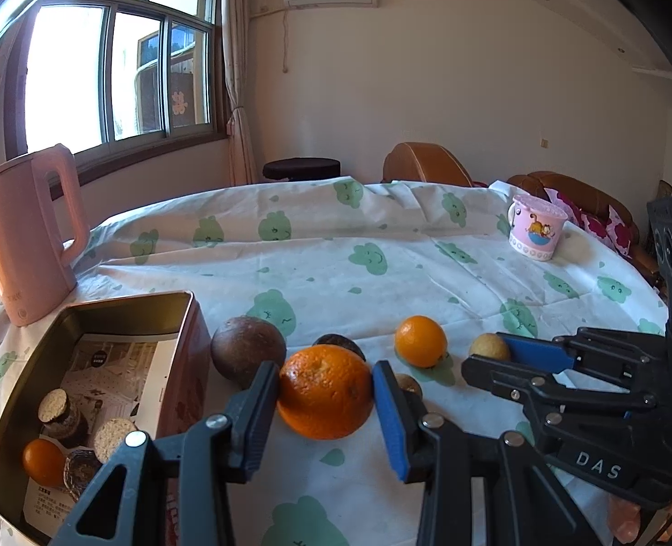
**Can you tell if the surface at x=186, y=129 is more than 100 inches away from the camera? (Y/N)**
N.

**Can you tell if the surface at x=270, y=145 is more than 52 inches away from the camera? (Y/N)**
Y.

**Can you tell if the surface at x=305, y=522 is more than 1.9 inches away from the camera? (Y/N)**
Y.

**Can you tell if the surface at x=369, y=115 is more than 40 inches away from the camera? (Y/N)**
Y.

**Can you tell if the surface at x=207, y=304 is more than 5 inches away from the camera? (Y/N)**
Y.

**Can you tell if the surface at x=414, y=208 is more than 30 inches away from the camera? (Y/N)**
N.

